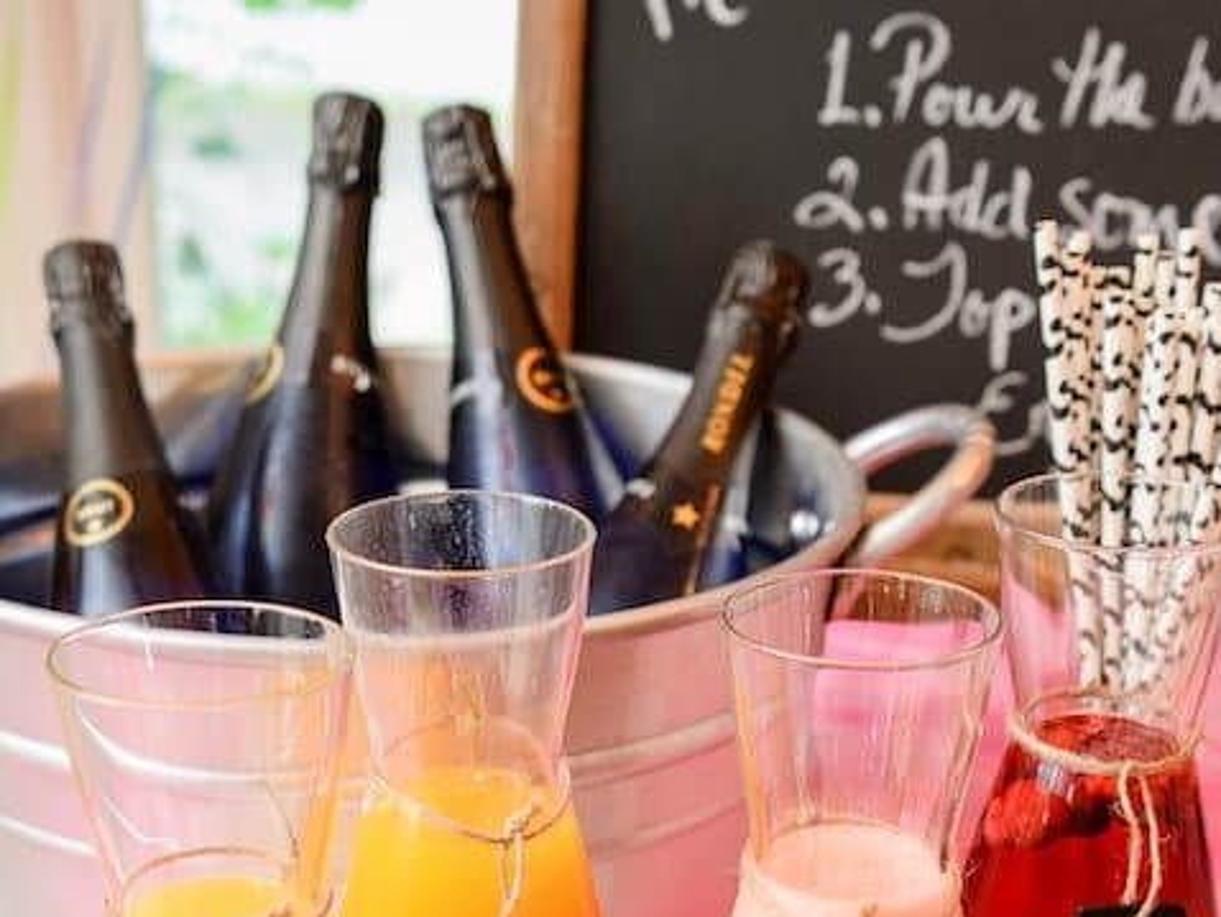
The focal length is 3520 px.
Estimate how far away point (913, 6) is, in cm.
143.4
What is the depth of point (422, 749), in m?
0.976
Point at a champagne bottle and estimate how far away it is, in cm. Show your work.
Position in the image: (310, 386)
Endpoints: (274, 601), (361, 95)
Span in the image = sqrt((361 - 274)**2 + (601 - 95)**2) = 513 px
True span ~ 19.3 cm
Distance = focal length * true span / span in the image = 3520 * 19.3 / 513 = 132.4 cm
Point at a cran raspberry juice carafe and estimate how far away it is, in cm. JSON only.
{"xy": [1104, 902], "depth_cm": 100.9}
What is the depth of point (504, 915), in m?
0.960
